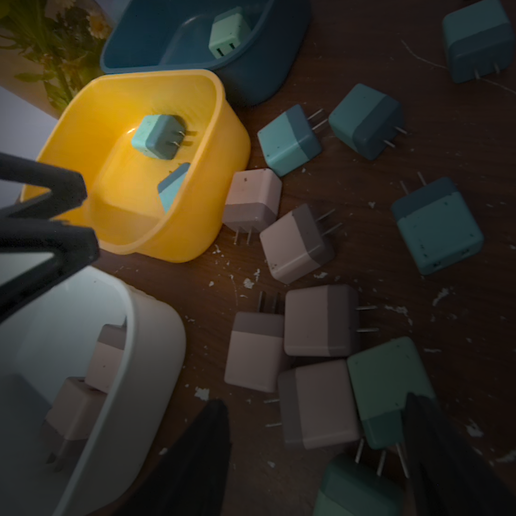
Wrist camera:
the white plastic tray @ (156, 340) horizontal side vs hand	Left
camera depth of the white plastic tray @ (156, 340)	23.0 centimetres
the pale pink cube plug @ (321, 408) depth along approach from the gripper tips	6.1 centimetres
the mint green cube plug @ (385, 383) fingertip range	9.7 centimetres
